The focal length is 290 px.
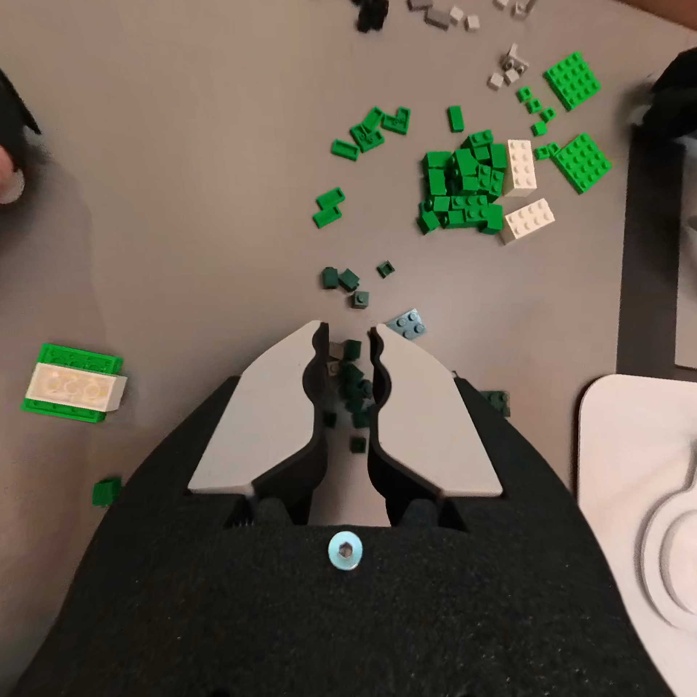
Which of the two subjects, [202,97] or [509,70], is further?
[509,70]

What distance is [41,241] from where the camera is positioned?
147mm

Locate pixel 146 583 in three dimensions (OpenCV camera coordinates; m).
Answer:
(-0.031, 0.036, 0.045)

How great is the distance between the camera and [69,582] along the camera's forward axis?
139 mm

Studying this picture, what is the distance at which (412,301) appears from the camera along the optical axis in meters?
0.18

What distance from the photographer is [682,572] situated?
18.0 cm

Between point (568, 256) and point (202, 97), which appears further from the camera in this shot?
point (568, 256)

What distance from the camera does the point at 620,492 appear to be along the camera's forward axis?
186 millimetres

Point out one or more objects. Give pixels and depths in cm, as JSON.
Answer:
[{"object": "grey table", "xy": [188, 188], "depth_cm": 16.1}, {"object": "started build", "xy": [73, 383], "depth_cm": 13.2}, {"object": "grey-blue plate", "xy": [409, 324], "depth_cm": 17.3}]

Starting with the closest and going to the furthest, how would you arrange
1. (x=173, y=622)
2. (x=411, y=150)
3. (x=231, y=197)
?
(x=173, y=622), (x=231, y=197), (x=411, y=150)

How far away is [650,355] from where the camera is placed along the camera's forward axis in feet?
0.67

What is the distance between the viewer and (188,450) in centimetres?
7.0

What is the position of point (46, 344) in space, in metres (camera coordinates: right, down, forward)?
(-0.144, -0.002, 0.139)

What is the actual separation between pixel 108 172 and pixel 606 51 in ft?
1.14

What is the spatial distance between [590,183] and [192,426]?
0.906ft

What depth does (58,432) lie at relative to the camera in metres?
0.14

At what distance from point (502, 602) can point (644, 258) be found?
0.27 m

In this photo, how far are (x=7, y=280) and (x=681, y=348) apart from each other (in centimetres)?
41.1
